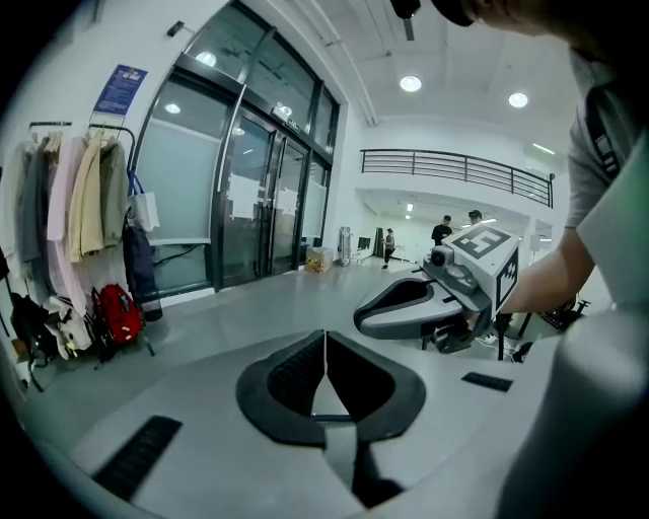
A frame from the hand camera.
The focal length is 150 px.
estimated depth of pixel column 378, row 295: 0.155 metres
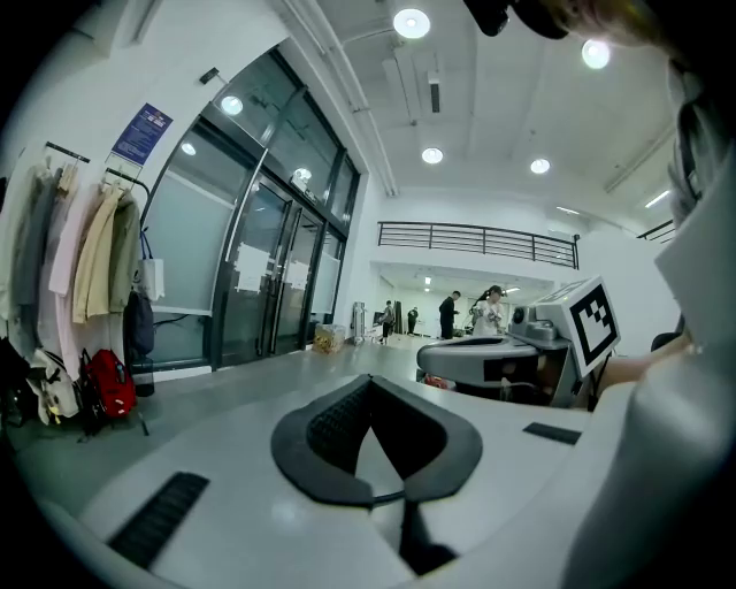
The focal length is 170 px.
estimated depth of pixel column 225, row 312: 1.647 metres
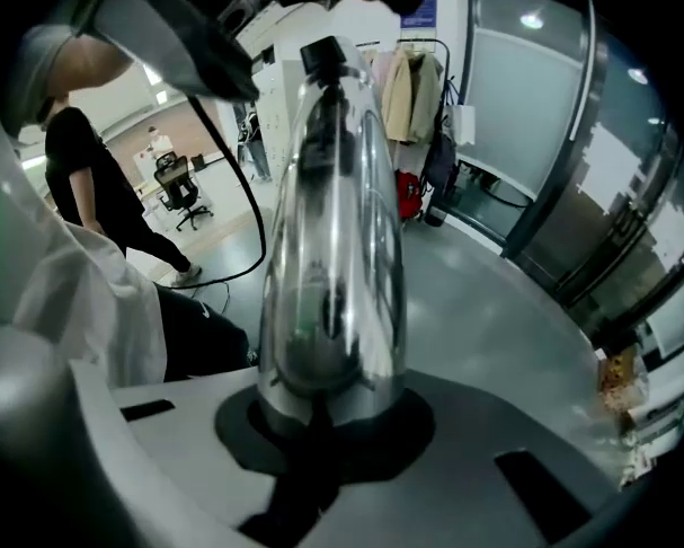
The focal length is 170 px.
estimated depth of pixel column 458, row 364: 0.848 metres
